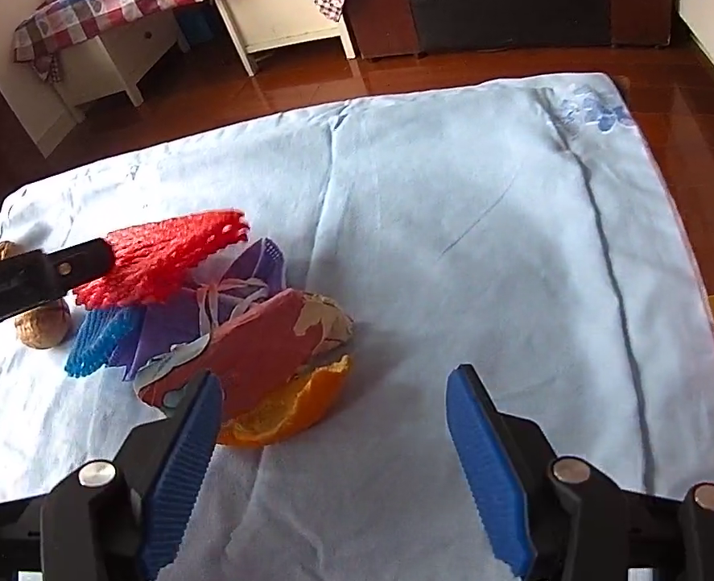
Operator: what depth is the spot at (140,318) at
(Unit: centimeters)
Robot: ~20.8 cm
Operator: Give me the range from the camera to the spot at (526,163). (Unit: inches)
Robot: ~9.2 in
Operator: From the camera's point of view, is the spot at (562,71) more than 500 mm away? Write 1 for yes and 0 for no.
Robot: 1
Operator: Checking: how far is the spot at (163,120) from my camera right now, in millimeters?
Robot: ~1524 mm
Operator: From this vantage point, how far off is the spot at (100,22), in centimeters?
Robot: ~134.4 cm
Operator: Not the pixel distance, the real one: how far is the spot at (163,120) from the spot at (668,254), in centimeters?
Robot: ~165.6 cm
